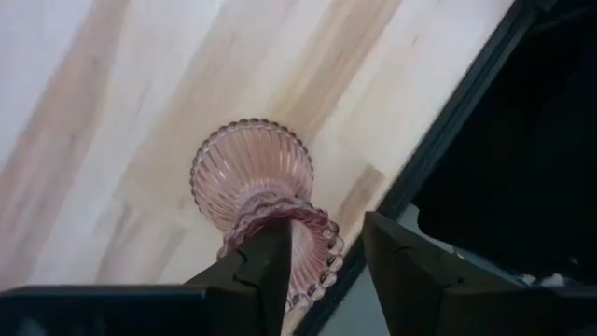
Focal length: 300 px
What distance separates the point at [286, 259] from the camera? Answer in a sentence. From the lens, the point at [286, 259] is about 0.091 m away.
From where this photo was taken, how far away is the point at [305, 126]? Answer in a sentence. Judging by eye, the point at [305, 126] is 0.221 m from the camera.
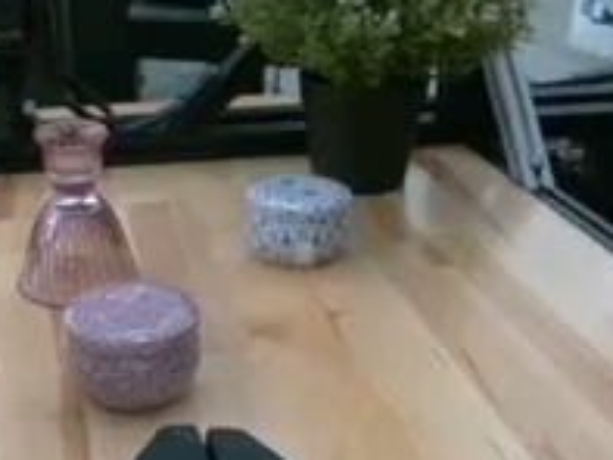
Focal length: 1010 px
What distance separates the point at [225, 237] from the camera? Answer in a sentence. From the lens, the point at [225, 237] is about 0.615 m away.
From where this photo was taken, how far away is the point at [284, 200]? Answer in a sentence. Judging by eye, the point at [284, 200] is 0.579 m from the camera.
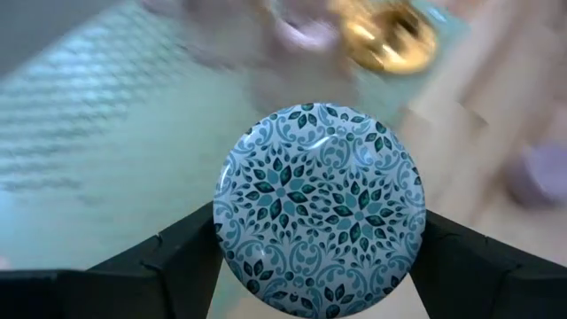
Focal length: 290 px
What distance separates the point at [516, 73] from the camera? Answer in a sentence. From the lens, the point at [516, 73] is about 0.380 m away.
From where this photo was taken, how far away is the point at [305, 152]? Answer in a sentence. Judging by eye, the point at [305, 152] is 0.082 m from the camera.
